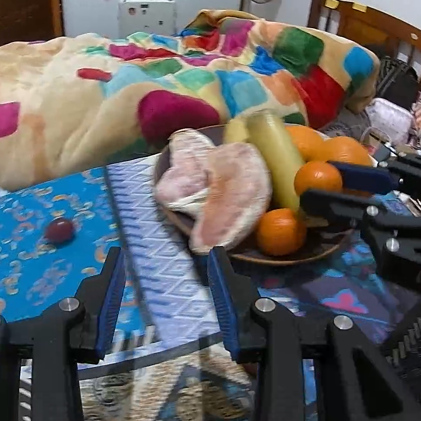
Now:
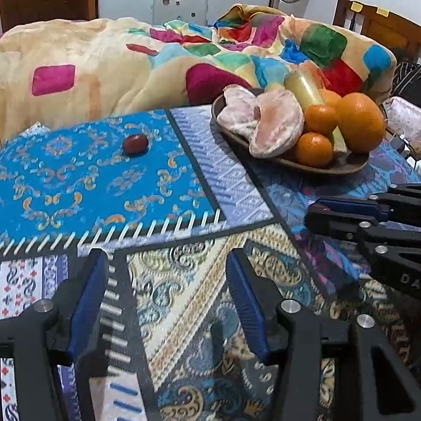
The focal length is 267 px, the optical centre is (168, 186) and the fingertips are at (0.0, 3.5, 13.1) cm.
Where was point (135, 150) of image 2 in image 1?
[59, 239]
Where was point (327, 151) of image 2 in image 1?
[297, 235]
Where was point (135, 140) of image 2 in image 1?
[58, 226]
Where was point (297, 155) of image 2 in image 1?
[258, 241]
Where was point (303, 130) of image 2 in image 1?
[266, 207]
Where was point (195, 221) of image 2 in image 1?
[123, 343]
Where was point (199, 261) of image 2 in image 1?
[125, 394]
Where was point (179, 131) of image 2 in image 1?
[114, 203]
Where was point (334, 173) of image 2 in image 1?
[305, 261]
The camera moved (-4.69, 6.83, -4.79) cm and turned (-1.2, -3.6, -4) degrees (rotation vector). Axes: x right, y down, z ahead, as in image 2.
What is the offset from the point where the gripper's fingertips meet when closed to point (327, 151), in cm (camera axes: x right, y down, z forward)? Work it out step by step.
Match in image 1: (297, 235)
Lens distortion: too large to triangulate
Depth ≈ 20.7 cm
Right of the camera ≈ 14.3 cm
Down from the camera ≈ -3.2 cm
From the fingertips = (right, down, depth) - fingertips = (14.3, -3.2, 20.7) - (0.0, 3.5, 13.1) = (14.3, -6.7, 7.6) cm
Is that point where the fingertips would close? no
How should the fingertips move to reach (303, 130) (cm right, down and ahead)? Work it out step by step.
Match in image 1: (266, 207)
Lens distortion: too large to triangulate
Depth ≈ 22.5 cm
Right of the camera ≈ 12.8 cm
Down from the camera ≈ -5.3 cm
From the fingertips = (right, down, depth) - fingertips = (12.8, -5.3, 22.5) - (0.0, 3.5, 13.1) = (12.8, -8.8, 9.4) cm
Is that point where the fingertips would close? no
